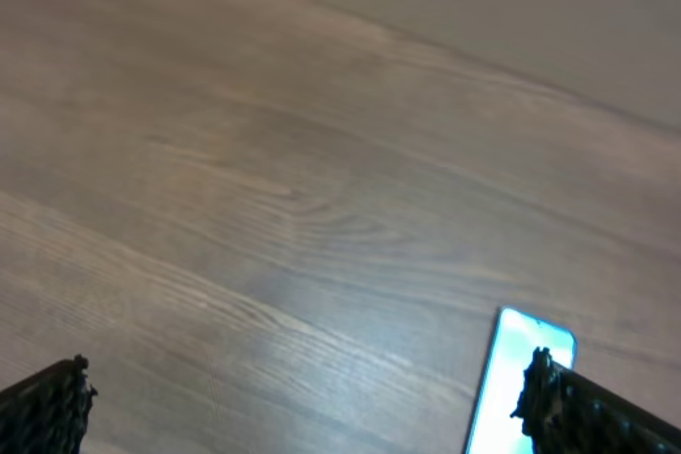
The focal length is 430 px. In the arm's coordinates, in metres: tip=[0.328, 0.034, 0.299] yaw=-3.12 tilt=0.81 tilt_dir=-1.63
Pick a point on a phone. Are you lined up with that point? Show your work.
Phone: at (499, 448)
Spot straight below the gripper: (262, 389)
Gap right in the image ≈ 0.211 m
Gap up in the image ≈ -0.050 m
Image right, in the arm's axes = (cos(yaw), sin(yaw)) = (cos(-3.12), sin(-3.12)) = (-1.000, -0.022)
Image up, in the arm's axes = (-sin(yaw), cos(yaw)) = (0.022, -1.000)
Move = gap right × image right + gap up × image up = 0.211 × (-1.000, -0.022) + (-0.050) × (0.022, -1.000) = (-0.212, 0.045) m
Target = tip + move = (0.328, 0.034) + (-0.212, 0.045) = (0.116, 0.079) m
Distance to move = √((-0.212)² + 0.045²) = 0.217 m
Lined up (within 0.02 m)? 0.217 ≥ 0.02, so no
